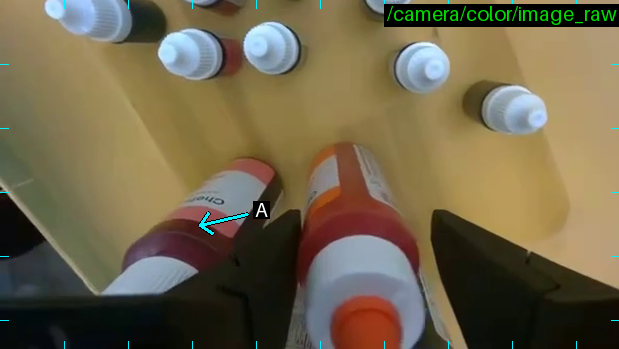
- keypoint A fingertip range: 53 mm
